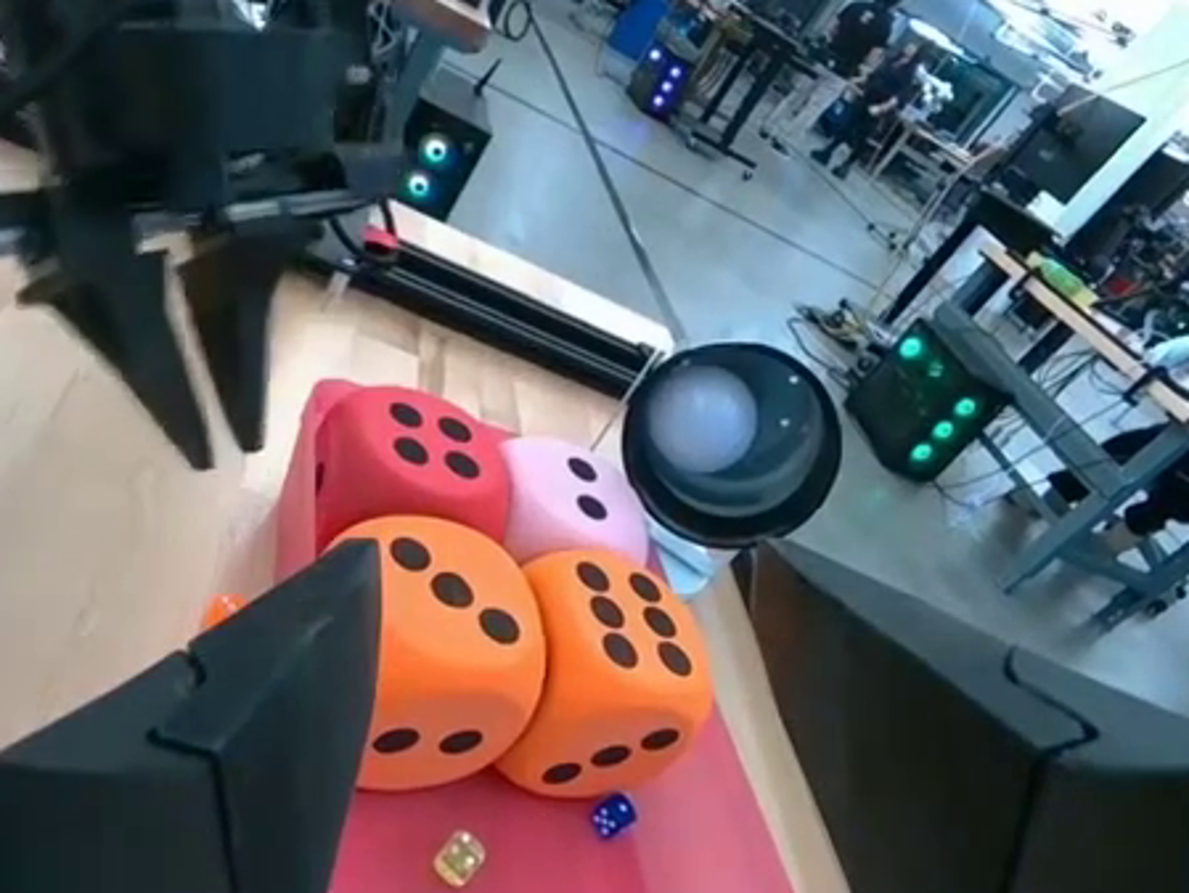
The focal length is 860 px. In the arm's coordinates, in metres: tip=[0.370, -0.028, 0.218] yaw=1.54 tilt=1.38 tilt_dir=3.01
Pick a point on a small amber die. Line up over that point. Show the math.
Small amber die: pixel (459, 859)
Where the gripper would land: below the picture
Error right in the picture ≈ 0.087 m
Error up in the picture ≈ 0.104 m
Picture right, in the arm's axes = (cos(yaw), sin(yaw)) = (cos(1.54), sin(1.54)) = (0.031, 1.000)
Picture up, in the arm's axes = (-sin(yaw), cos(yaw)) = (-1.000, 0.031)
Move = error right × picture right + error up × picture up = 0.087 × (0.031, 1.000) + 0.104 × (-1.000, 0.031) = (-0.101, 0.090) m
Target = tip + move = (0.370, -0.028) + (-0.101, 0.090) = (0.269, 0.062) m
Distance to move = √((-0.101)² + 0.090²) = 0.135 m
Lined up before the move (within 0.02 m)? 0.135 ≥ 0.02, so no
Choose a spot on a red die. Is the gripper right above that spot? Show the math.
Red die: pixel (406, 451)
Where the gripper would land: below the picture
Error right in the picture ≈ 0.017 m
Error up in the picture ≈ 0.230 m
Picture right, in the arm's axes = (cos(yaw), sin(yaw)) = (cos(1.54), sin(1.54)) = (0.031, 1.000)
Picture up, in the arm's axes = (-sin(yaw), cos(yaw)) = (-1.000, 0.031)
Move = error right × picture right + error up × picture up = 0.017 × (0.031, 1.000) + 0.230 × (-1.000, 0.031) = (-0.229, 0.024) m
Target = tip + move = (0.370, -0.028) + (-0.229, 0.024) = (0.141, -0.004) m
Distance to move = √((-0.229)² + 0.024²) = 0.230 m
Lined up (within 0.02 m)? 0.230 ≥ 0.02, so no
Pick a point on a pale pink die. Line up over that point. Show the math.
Pale pink die: pixel (575, 512)
Where the gripper would land: below the picture
Error right in the picture ≈ 0.104 m
Error up in the picture ≈ 0.238 m
Picture right, in the arm's axes = (cos(yaw), sin(yaw)) = (cos(1.54), sin(1.54)) = (0.031, 1.000)
Picture up, in the arm's axes = (-sin(yaw), cos(yaw)) = (-1.000, 0.031)
Move = error right × picture right + error up × picture up = 0.104 × (0.031, 1.000) + 0.238 × (-1.000, 0.031) = (-0.235, 0.111) m
Target = tip + move = (0.370, -0.028) + (-0.235, 0.111) = (0.135, 0.083) m
Distance to move = √((-0.235)² + 0.111²) = 0.260 m
Lined up before the move (within 0.02 m)? 0.260 ≥ 0.02, so no
